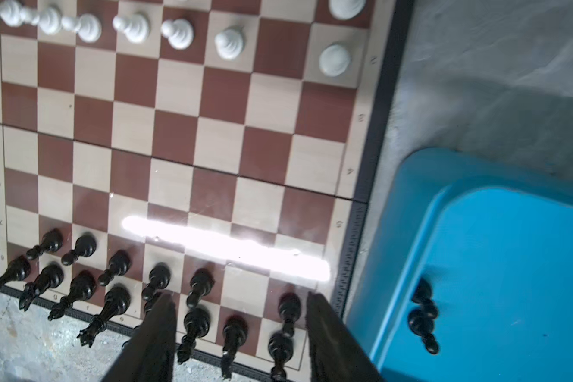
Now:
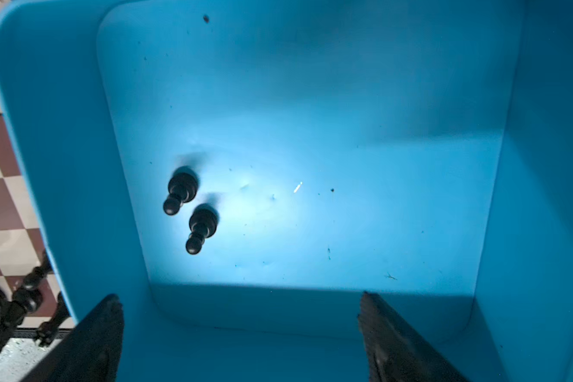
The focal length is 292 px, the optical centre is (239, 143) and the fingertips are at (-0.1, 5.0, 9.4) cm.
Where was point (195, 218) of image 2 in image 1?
[418, 324]
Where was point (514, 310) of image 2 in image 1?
out of view
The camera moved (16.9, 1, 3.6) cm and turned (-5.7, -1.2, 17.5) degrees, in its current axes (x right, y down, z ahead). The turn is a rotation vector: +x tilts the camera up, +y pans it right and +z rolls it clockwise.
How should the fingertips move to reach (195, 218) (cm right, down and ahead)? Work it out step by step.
Match in image 1: (418, 324)
Lens distortion: small
Corrected for the turn = (418, 324) rotated by (5.7, 1.2, -17.5) degrees = (459, 229)
Shift in x = 459 - 195 = 264 px
Pixels from centre = 459 - 239 = 220 px
Depth = (focal length * move right - pixels from centre * move ahead) / shift = (292 * 16.9 - 220 * 3.6) / 264 = (4934.8 - 792) / 264 = 4142.8 / 264 = 15.7 cm
Right of the camera: about -2.4 cm
Down from the camera: about 3.8 cm
From the fingertips = (right, down, depth) - fingertips = (-2.4, 3.8, 15.7) - (-0.1, 5.0, 9.4) = (-2.3, -1.2, 6.3) cm
Is that point where the fingertips would close? no
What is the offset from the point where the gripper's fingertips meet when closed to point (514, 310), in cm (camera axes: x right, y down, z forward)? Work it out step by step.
Match in image 1: out of view, so can't triangulate
Estimated depth: about 12.4 cm
Right of the camera: about 11.7 cm
Down from the camera: about 6.7 cm
From the fingertips = (right, down, depth) - fingertips = (11.7, 6.7, 12.4) - (-0.1, 5.0, 9.4) = (11.8, 1.7, 3.0) cm
Is that point where the fingertips would close? no
